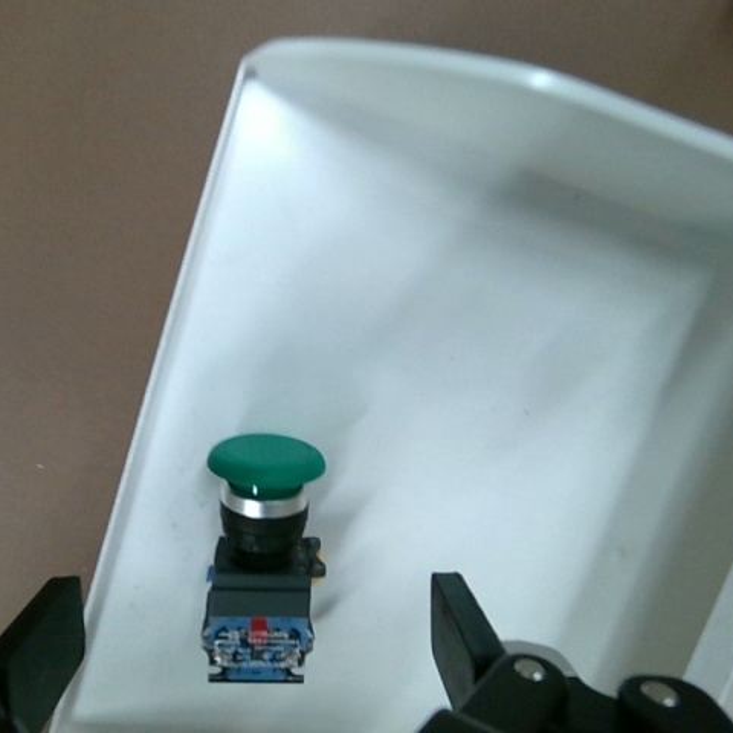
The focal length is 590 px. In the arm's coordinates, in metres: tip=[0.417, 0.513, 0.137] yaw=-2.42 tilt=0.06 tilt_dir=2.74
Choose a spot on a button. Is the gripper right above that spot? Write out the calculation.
Button: at (263, 526)
Where the gripper would land: (258, 544)
Offset right in the image ≈ 0.002 m
Offset up in the image ≈ 0.006 m
Image right, in the arm's axes = (cos(yaw), sin(yaw)) = (cos(-2.42), sin(-2.42)) = (-0.751, -0.661)
Image up, in the arm's axes = (-sin(yaw), cos(yaw)) = (0.661, -0.751)
Move = offset right * image right + offset up * image up = 0.002 * (-0.751, -0.661) + 0.006 * (0.661, -0.751) = (0.002, -0.006) m
New position = tip + move = (0.417, 0.513) + (0.002, -0.006) = (0.419, 0.507) m
Length of the move = sqrt(0.002^2 + (-0.006)^2) = 0.006 m
Lined up (within 0.02 m)? 0.006 < 0.02, so yes
